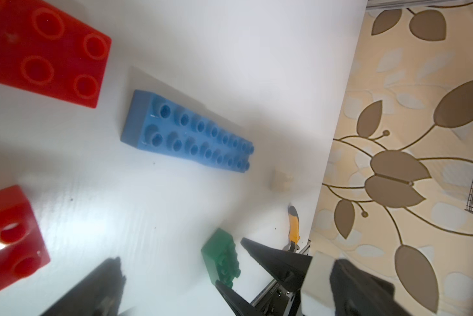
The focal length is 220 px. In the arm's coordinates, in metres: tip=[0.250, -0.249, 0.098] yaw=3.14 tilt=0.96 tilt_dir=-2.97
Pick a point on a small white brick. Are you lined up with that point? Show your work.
Small white brick: pixel (282, 180)
Going straight down, the gripper lands at: (122, 204)
Offset right in the image ≈ 0.231 m
Offset up in the image ≈ -0.075 m (as if seen from straight overhead; perspective puts the point's pixel above the landing spot)
Image right, in the arm's axes = (cos(yaw), sin(yaw)) = (cos(3.14), sin(3.14)) = (-1.000, 0.002)
Image up, in the arm's axes = (-sin(yaw), cos(yaw)) = (-0.002, -1.000)
Move = offset right × image right + offset up × image up = 0.231 × (-1.000, 0.002) + (-0.075) × (-0.002, -1.000) = (-0.231, 0.075) m
New position = tip + move = (0.250, -0.249) + (-0.231, 0.075) = (0.019, -0.174) m
Distance to move = √((-0.231)² + 0.075²) = 0.243 m
Lined up (within 0.02 m)? 0.243 ≥ 0.02, so no
